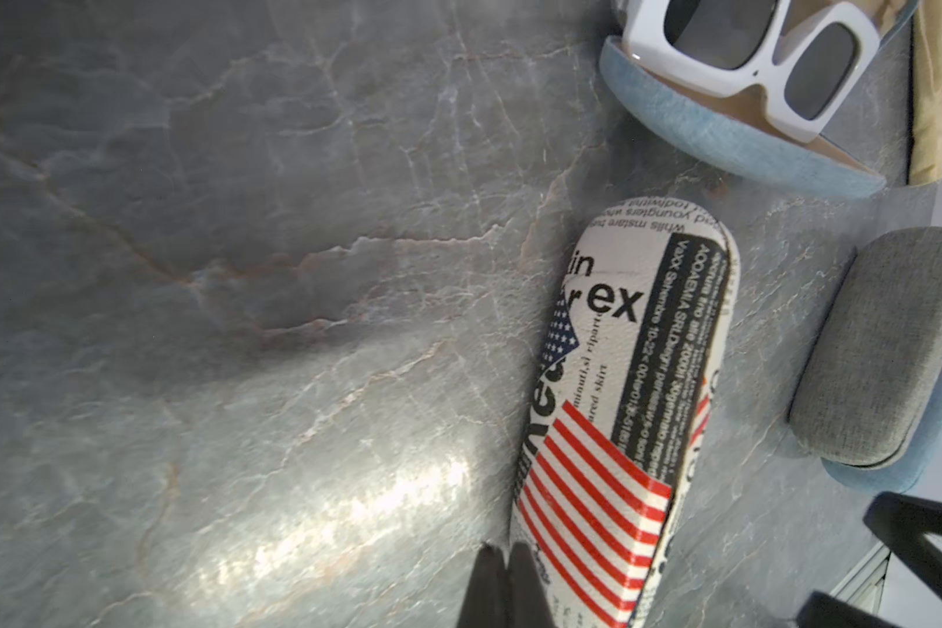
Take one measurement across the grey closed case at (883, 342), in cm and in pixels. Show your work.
True size ≈ 15.6 cm
Edges: (834, 461), (932, 227)
Size in the image = √((932 − 834)² + (461 − 227)²) = 254 px
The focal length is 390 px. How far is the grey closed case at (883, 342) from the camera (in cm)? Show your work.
Distance from the camera = focal length × true size ÷ size in the image = 390 × 15.6 ÷ 254 = 24.0 cm
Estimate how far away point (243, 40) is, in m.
0.10
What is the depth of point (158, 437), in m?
0.11
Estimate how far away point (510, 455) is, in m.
0.17
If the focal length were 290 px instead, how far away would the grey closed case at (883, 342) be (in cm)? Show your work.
Distance from the camera = focal length × true size ÷ size in the image = 290 × 15.6 ÷ 254 = 17.8 cm
